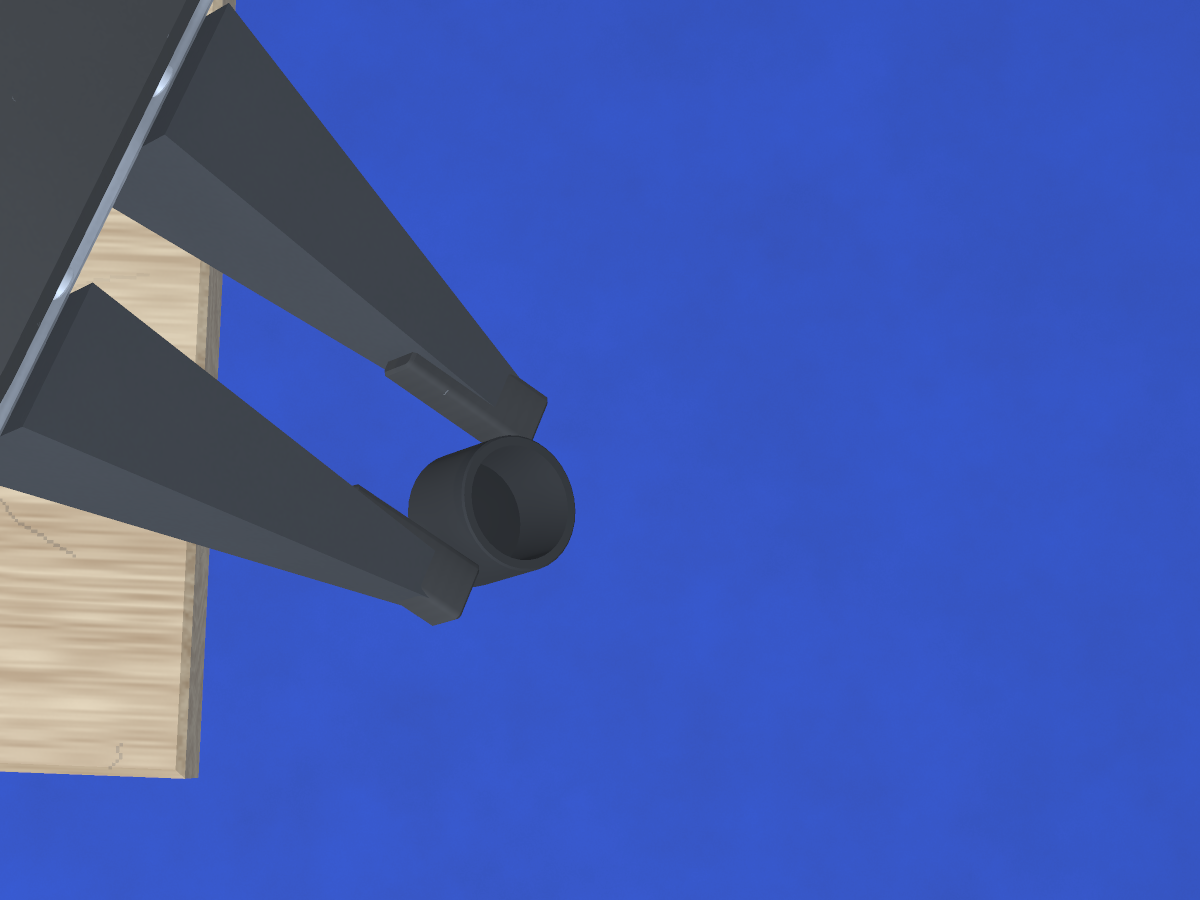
**please estimate depth for the cap at column 497, row 506
Use cm. Digits only.**
52.8

**depth from camera for the spot at pixel column 400, row 282
Use cm. Digits only.**
51.1

**Give me the depth of the spot at pixel column 908, row 39. Use cm. Digits only.**
177.1

**Checking: how far is the spot at pixel column 1037, row 598 from my camera right now in cm? Digits only.**
174.8

**is the spot at pixel column 1084, row 201 nearer to camera compared to the spot at pixel column 92, row 102
(Y/N)**
N

**Measure how far the cap at column 497, row 506 and the spot at pixel column 857, row 330 are from each other. Use cm. Digits only.**
124.1

